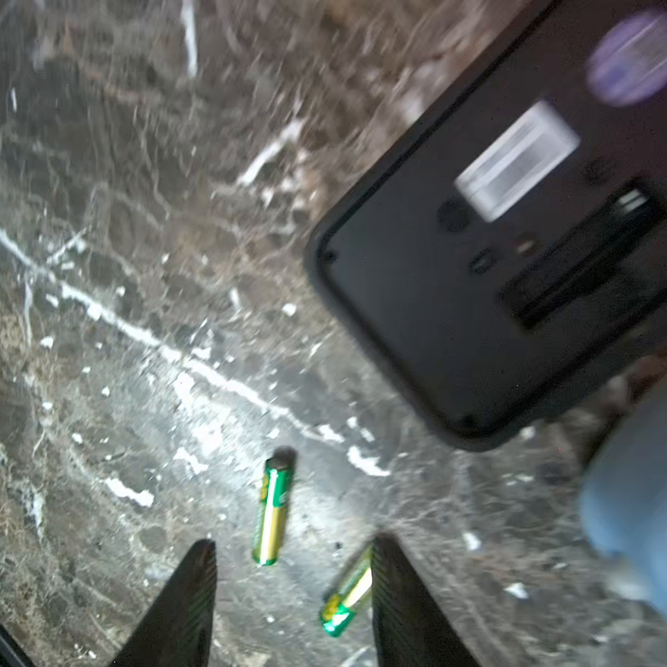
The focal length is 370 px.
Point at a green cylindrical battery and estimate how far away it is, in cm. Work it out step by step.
Position in the image: (278, 468)
Endpoints: (264, 565), (280, 457)
Apparent size = √((280 − 264)² + (565 − 457)²) = 109 px
Physical size ≈ 5.3 cm
Depth = focal length × physical size ÷ apparent size = 370 × 5.3 ÷ 109 = 18.0 cm
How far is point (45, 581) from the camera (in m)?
0.232
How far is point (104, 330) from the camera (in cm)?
20.7
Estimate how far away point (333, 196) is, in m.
0.174
